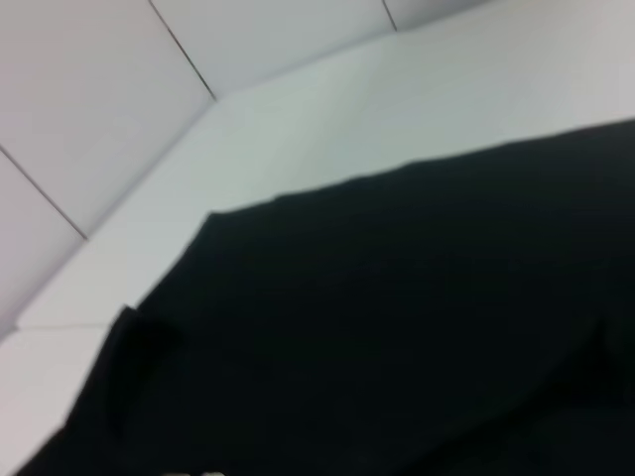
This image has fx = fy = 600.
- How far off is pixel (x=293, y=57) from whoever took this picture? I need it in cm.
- Around 104.7 centimeters.
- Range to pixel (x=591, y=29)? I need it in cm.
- Around 63.6 centimeters.
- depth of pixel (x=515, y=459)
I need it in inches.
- 12.6 inches.
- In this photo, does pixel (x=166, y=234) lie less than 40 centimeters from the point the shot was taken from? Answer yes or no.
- no
